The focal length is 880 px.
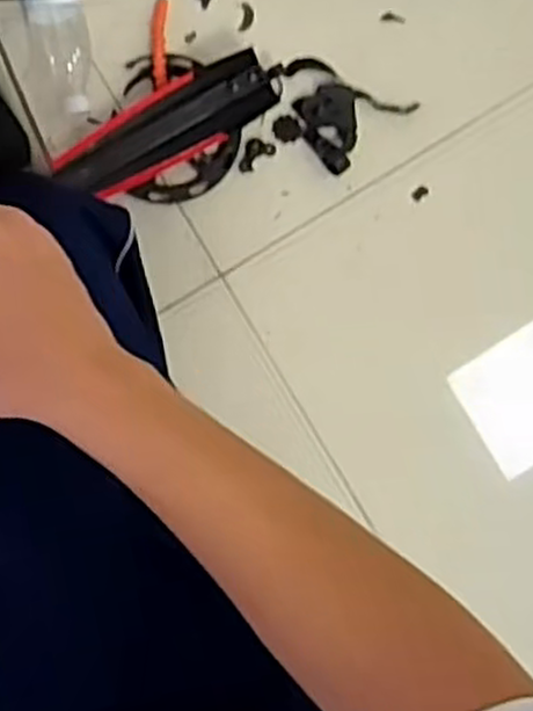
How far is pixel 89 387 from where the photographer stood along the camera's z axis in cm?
37.7

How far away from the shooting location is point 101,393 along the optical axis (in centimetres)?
37.8

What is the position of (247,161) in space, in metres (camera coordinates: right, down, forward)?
(-0.023, -0.232, 1.035)

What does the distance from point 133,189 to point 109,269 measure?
1.615ft

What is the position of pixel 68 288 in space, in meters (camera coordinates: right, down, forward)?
(-0.090, -0.031, 0.397)

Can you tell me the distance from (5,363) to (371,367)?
0.838m

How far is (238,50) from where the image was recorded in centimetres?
101.3

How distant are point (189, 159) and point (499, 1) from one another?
1.477 ft

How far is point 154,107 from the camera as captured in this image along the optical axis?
992 millimetres

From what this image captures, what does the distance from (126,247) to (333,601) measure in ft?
0.865

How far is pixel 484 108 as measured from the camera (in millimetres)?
1085

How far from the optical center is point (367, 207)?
107.9 cm

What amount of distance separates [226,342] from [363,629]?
26.24 inches

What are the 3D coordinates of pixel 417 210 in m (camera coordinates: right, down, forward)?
(0.183, -0.179, 1.081)

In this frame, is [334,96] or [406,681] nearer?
[406,681]

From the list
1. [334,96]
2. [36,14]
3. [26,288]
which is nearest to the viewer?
[26,288]

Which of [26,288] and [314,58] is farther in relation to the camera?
[314,58]

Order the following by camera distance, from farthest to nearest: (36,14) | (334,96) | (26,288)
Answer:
(334,96) → (36,14) → (26,288)

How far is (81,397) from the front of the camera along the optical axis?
374mm

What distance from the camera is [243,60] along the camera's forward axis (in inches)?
38.84

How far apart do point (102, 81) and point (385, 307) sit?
0.445 m

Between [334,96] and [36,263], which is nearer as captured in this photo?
[36,263]

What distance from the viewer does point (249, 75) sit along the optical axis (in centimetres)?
99.3
